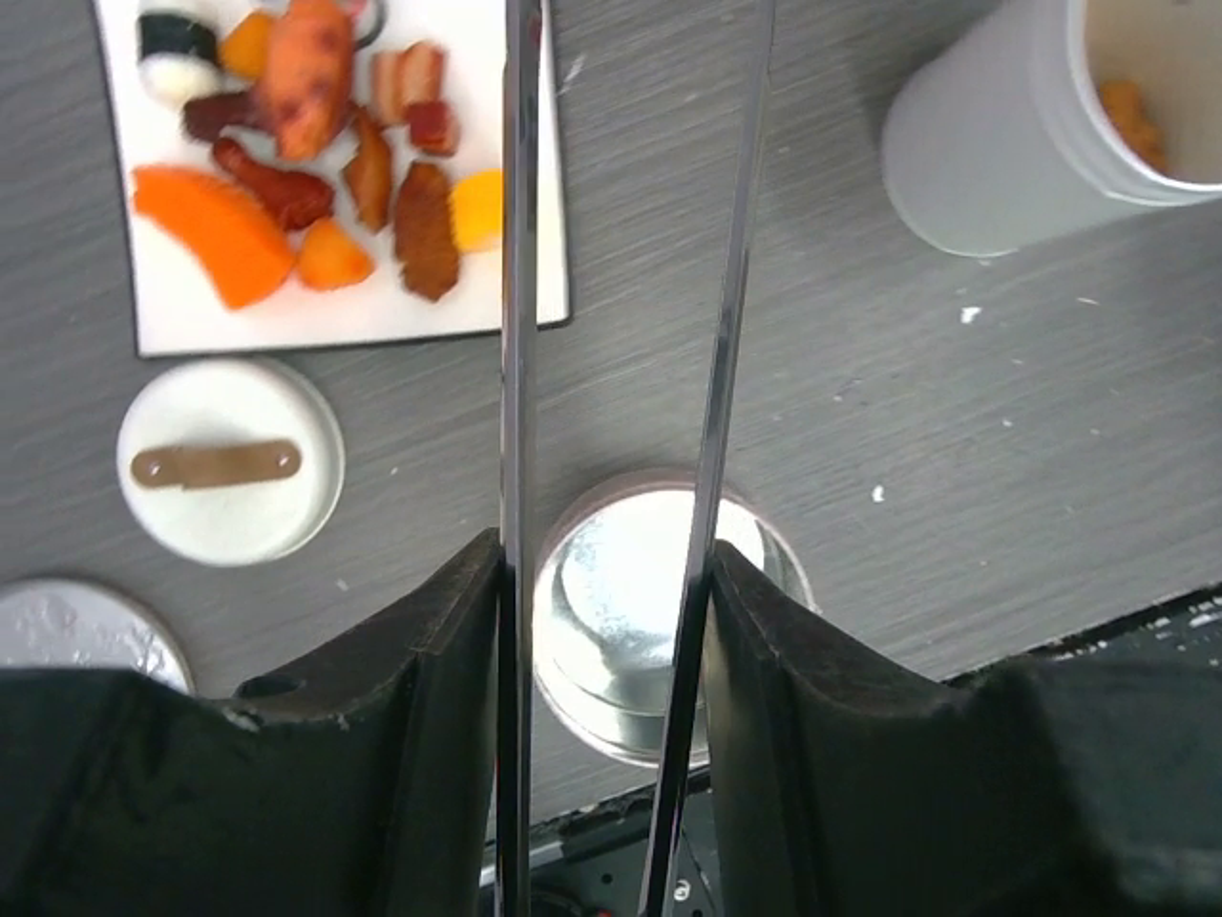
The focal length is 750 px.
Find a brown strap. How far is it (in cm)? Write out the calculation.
Position in the image: (172, 467)
Edge pixels: (132, 471), (300, 460)
Apparent size = √((300 - 132)² + (471 - 460)²) = 168 px
Real size ≈ 8.2 cm
Distance = focal length × real size / apparent size = 750 × 8.2 / 168 = 36.6 cm
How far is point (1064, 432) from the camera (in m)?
0.41
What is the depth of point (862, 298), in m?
0.39
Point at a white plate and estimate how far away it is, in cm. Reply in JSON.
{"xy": [180, 314], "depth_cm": 36.2}
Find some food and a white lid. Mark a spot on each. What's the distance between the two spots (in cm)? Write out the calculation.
Food: at (205, 211), depth ≈ 34.5 cm
White lid: at (210, 402), depth ≈ 36.5 cm
Offset across the image ≈ 8.8 cm
Depth offset = 36.5 - 34.5 = 2.0 cm
Straight-line distance = √(offset across the image² + depth offset²) = √(8.8² + 2.0²) = 9.0 cm
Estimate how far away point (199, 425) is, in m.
0.36
